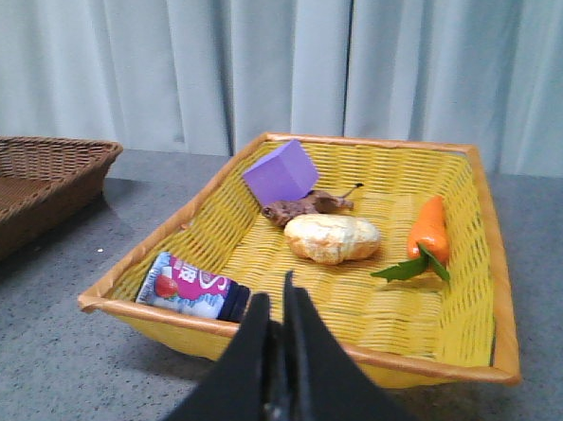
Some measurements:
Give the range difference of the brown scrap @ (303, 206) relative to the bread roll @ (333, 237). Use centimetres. 8.2 cm.
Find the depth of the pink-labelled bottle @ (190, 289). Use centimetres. 35.0 cm.
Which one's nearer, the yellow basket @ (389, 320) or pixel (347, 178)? The yellow basket @ (389, 320).
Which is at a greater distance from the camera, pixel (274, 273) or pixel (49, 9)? Pixel (49, 9).
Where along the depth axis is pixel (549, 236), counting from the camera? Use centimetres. 55.0 cm.
